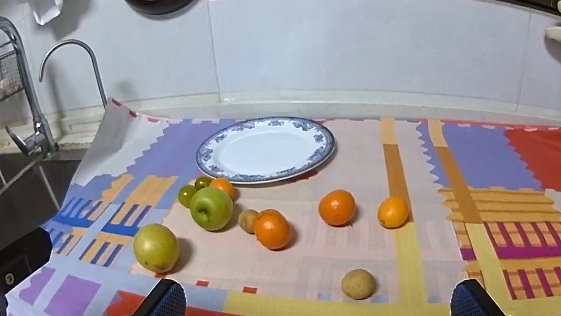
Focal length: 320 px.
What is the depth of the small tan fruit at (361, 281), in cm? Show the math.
Real size ≈ 2.7 cm
Opposite edges: (347, 295), (370, 273)
Apparent size = √((370 - 347)² + (295 - 273)²) = 32 px
Depth = focal length · real size / apparent size = 320 · 2.7 / 32 = 27.0 cm
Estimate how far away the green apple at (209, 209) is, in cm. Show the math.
Real size ≈ 4.7 cm
Opposite edges: (200, 226), (222, 190)
Apparent size = √((222 - 200)² + (226 - 190)²) = 42 px
Depth = focal length · real size / apparent size = 320 · 4.7 / 42 = 35.8 cm
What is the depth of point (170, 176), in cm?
46.1
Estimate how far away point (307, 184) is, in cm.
43.0
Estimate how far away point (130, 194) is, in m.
0.422
